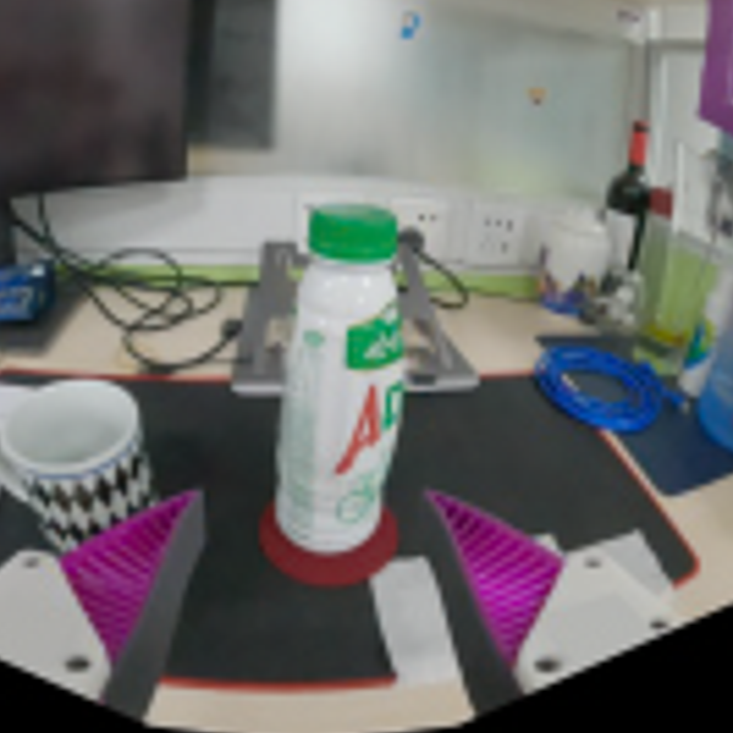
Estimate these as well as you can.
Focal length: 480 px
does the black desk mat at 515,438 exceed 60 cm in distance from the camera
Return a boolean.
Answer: false
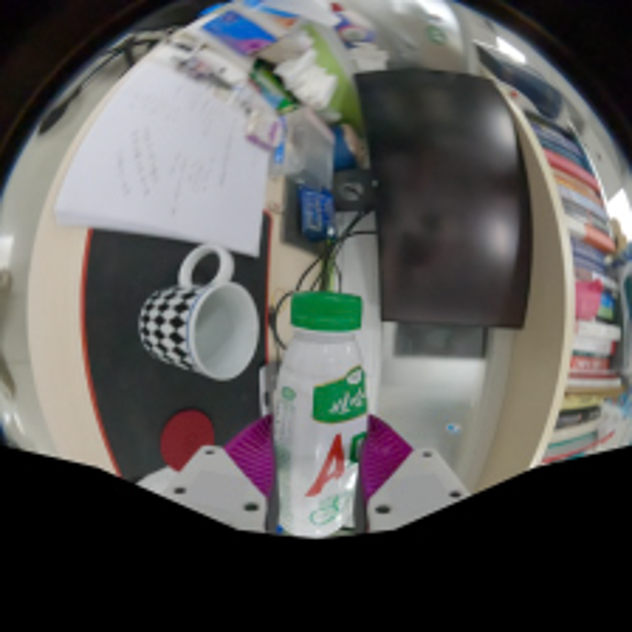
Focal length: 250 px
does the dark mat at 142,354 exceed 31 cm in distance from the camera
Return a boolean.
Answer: false
